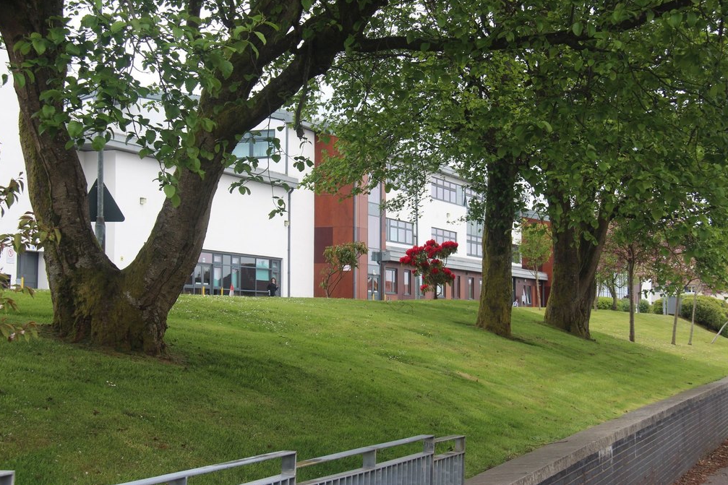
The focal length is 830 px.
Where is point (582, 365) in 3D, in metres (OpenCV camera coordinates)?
(5.30, 2.98, 20.08)

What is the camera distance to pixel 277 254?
148ft

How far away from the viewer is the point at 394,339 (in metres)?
17.1

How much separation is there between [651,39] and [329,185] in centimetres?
1218

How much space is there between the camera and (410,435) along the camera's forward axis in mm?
8974

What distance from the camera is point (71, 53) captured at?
643 centimetres

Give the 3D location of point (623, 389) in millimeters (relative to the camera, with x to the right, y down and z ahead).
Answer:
(5511, 3116, 17564)

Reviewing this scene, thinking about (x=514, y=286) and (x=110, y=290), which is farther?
(x=514, y=286)

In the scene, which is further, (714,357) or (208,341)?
(714,357)

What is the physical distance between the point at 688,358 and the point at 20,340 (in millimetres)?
27824

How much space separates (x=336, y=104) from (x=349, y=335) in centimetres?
465

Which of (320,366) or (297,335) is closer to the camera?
(320,366)

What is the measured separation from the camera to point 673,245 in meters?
10.8

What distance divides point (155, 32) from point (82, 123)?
1063mm

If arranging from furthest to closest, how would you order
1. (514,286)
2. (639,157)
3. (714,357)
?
1. (514,286)
2. (714,357)
3. (639,157)

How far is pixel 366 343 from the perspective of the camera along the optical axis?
15786 mm

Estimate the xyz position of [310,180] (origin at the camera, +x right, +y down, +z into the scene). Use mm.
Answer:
(-1397, -1623, 21595)

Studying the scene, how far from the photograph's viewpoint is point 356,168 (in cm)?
2027

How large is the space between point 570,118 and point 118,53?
5.50 metres

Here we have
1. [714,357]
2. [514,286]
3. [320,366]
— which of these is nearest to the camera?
[320,366]

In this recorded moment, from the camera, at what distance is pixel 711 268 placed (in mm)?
24262

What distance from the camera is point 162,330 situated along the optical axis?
1014 centimetres

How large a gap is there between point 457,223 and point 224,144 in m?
54.0
